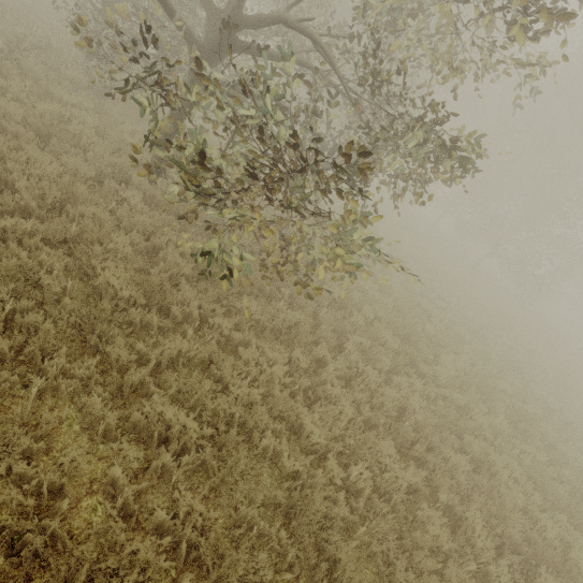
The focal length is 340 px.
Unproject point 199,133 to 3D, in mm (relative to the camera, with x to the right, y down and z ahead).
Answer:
(-1354, -2350, 5142)

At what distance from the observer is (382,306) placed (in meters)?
10.6

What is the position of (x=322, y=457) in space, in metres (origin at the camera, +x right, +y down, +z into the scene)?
(0.51, 2.62, 5.46)

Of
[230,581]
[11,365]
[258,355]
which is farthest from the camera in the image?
[258,355]

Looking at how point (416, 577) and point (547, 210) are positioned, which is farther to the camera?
point (547, 210)

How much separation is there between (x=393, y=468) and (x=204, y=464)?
10.5 feet

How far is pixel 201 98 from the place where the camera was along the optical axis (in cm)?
470

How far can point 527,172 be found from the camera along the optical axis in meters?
22.0

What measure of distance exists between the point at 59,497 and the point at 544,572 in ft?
22.6

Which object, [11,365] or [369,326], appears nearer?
[11,365]

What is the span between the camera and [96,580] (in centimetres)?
290

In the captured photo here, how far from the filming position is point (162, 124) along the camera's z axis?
481 centimetres

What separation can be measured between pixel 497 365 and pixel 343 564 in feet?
35.1

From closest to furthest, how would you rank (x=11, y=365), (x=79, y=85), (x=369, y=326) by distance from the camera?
(x=11, y=365) → (x=369, y=326) → (x=79, y=85)

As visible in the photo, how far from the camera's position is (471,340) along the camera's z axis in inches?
499

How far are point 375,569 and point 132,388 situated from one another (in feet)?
12.5

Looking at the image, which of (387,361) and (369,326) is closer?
(387,361)

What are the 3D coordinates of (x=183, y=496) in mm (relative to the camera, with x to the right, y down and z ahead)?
(-1118, 2139, 3720)

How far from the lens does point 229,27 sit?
5803mm

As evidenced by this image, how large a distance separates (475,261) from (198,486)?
31184mm

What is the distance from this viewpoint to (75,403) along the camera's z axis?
4258mm

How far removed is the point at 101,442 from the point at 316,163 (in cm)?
416

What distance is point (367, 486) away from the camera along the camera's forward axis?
5050mm
